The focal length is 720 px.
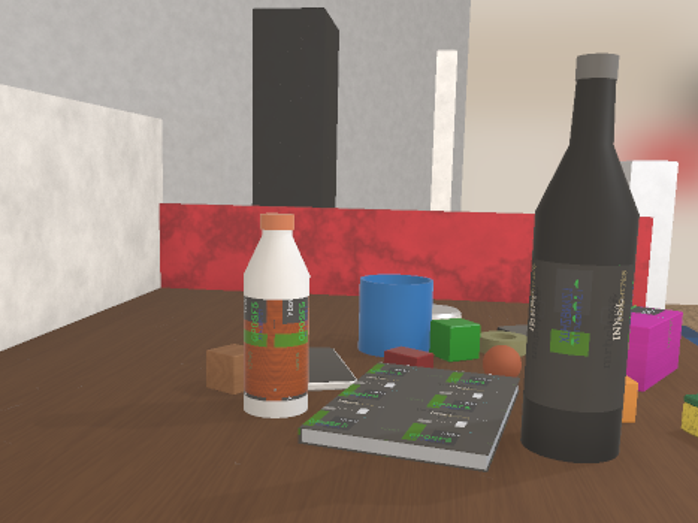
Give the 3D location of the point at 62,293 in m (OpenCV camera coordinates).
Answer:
(-0.386, 0.043, 0.965)

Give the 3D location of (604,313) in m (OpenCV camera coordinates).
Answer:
(0.186, 0.038, 0.523)

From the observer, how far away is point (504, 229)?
4.046ft

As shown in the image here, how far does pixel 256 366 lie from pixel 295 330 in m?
0.046

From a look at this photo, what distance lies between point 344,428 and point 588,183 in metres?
0.260

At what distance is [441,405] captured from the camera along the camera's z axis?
2.042 ft

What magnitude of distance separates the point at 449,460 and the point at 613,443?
0.129 metres

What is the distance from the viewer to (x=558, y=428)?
0.538m

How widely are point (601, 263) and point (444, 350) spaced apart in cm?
33.7

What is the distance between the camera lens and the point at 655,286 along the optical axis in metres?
1.646

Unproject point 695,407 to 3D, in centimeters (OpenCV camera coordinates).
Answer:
(29.1, 12.2, 59.9)

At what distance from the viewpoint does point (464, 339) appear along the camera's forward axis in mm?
830

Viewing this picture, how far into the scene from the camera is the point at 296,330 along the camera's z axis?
2.031 feet

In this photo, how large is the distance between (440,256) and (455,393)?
61.0 centimetres

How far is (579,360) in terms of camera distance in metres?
0.528

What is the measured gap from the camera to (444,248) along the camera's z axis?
4.097 ft

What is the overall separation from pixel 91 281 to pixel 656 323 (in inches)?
29.93

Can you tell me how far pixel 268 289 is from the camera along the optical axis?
1.993 ft
